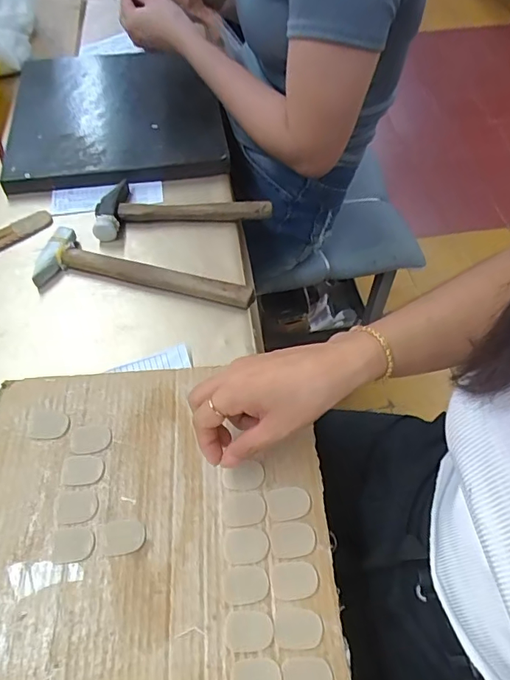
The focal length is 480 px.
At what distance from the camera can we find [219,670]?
0.323 meters

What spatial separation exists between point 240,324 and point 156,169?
26.3 cm

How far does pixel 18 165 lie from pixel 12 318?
0.220 meters

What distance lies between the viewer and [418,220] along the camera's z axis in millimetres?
1999

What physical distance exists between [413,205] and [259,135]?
1446 millimetres

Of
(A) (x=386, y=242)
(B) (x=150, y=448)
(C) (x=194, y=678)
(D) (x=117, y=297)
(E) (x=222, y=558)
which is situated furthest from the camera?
(A) (x=386, y=242)

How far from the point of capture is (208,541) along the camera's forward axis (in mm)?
370

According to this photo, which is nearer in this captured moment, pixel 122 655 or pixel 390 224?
pixel 122 655

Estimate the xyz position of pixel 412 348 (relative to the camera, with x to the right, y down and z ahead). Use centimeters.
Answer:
(11.8, 0.7, 36.0)

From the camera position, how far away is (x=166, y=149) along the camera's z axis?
65.3 centimetres

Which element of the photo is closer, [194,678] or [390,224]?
[194,678]

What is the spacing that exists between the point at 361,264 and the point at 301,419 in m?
0.574

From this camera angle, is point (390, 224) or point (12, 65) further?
point (390, 224)

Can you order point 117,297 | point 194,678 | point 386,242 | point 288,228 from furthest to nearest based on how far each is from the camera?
1. point 386,242
2. point 288,228
3. point 117,297
4. point 194,678

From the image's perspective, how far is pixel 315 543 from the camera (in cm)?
36.8

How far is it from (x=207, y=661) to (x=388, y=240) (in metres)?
0.740

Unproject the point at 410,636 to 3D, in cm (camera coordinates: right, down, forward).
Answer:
(12.5, 23.9, 37.6)

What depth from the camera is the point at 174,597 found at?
1.148ft

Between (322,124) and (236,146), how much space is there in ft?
0.588

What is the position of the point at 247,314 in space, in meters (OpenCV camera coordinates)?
(-0.008, -0.028, 0.528)

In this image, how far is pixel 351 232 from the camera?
90.8 centimetres

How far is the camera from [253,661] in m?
0.325

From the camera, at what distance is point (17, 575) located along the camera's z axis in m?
0.357
